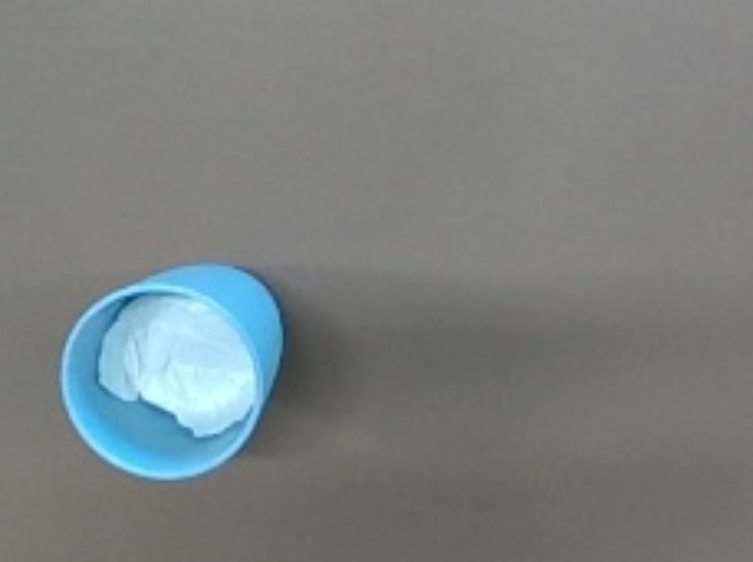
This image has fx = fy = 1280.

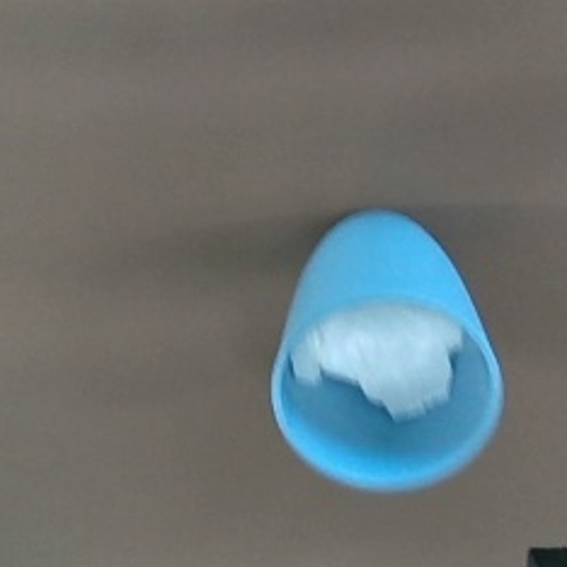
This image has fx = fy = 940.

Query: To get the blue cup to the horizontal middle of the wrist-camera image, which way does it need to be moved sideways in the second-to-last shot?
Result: right
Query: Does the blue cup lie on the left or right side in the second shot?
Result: right
